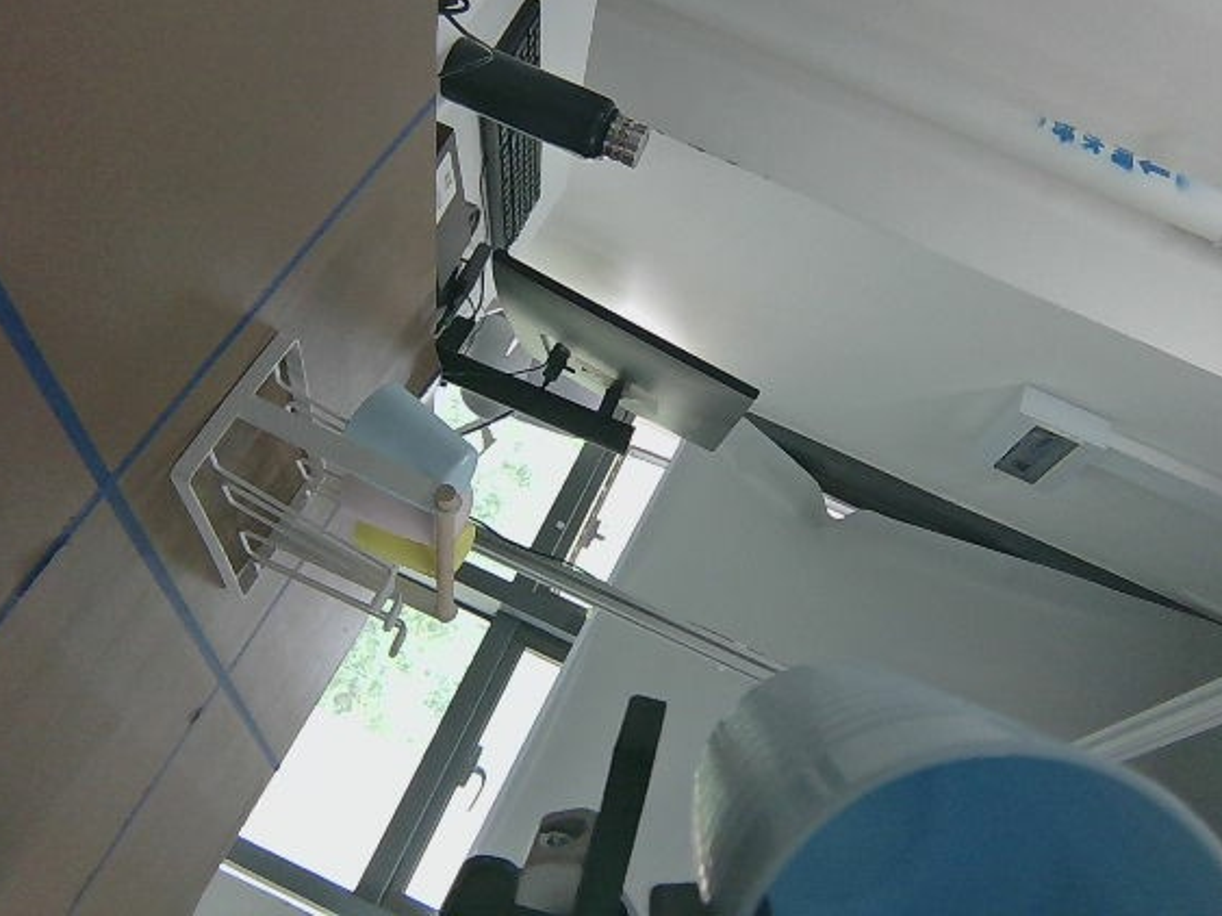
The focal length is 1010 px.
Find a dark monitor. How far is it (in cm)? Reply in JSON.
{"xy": [632, 367], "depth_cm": 115.9}
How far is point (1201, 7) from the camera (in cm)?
238.5
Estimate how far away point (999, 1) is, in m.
2.56
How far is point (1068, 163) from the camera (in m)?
2.41
